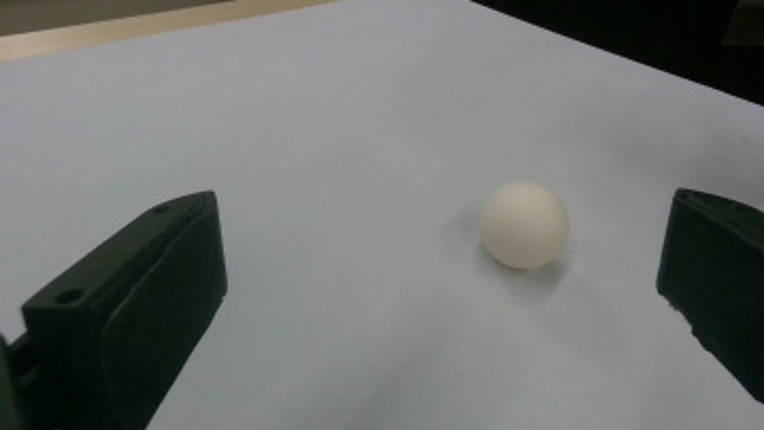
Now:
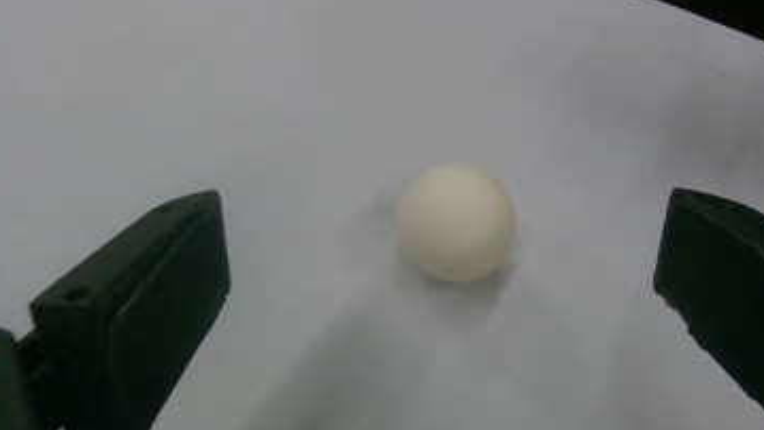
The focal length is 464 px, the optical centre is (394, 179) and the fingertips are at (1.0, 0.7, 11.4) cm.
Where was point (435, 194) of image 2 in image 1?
[509, 200]
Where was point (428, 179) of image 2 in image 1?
[504, 190]
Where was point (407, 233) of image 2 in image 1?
[487, 229]
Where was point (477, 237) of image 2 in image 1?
[542, 230]
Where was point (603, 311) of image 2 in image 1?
[640, 305]
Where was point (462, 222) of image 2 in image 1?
[531, 219]
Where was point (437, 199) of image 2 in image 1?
[511, 203]
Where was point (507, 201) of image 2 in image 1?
[564, 211]
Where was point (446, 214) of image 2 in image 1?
[519, 213]
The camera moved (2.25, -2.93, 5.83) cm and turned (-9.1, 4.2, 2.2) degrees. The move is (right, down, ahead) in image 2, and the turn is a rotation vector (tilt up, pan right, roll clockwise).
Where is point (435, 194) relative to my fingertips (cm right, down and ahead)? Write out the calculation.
Same point in image 1: (509, 200)
Lens distortion: small
Without the rotation = (509, 200) rotated by (9.1, -4.2, -2.2) degrees = (473, 123)
Disparity in y = 123 - 194 = -71 px
Pixels from centre = 123 - 179 = -56 px
Depth = (focal length * move down - pixels from centre * move ahead) / disparity = (464 * (-2.93) - (-56) * 5.83) / (-71) = (-1359.52 - (-326.48)) / (-71) = -1033.04 / (-71) = 14.5 cm
Right of the camera = (x - centre x) * depth / focal length = (435 - 394) * 14.5 / 464 = 1.3 cm
Down from the camera = (y - centre y) * depth / focal length = (194 - 179) * 14.5 / 464 = 0.5 cm
Offset = (right, down, depth) - fingertips = (1.3, 0.5, 14.5) - (1.0, 0.7, 11.4) = (0.3, -0.2, 3.1) cm
Between the fingers? no
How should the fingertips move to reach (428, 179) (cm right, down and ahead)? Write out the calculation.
Same point in image 1: (504, 190)
Lens distortion: small
Without the rotation = (504, 190) rotated by (9.1, -4.2, -2.2) degrees = (468, 113)
Disparity in y = 113 - 179 = -66 px
Pixels from centre = 113 - 179 = -66 px
Depth = (focal length * move down - pixels from centre * move ahead) / disparity = (464 * (-2.93) - (-66) * 5.83) / (-66) = (-1359.52 - (-384.78)) / (-66) = -974.74 / (-66) = 14.8 cm
Right of the camera = (x - centre x) * depth / focal length = (428 - 394) * 14.8 / 464 = 1.1 cm
Down from the camera = (y - centre y) * depth / focal length = (179 - 179) * 14.8 / 464 = 0.0 cm
Offset = (right, down, depth) - fingertips = (1.1, 0.0, 14.8) - (1.0, 0.7, 11.4) = (0.1, -0.7, 3.4) cm
Between the fingers? no
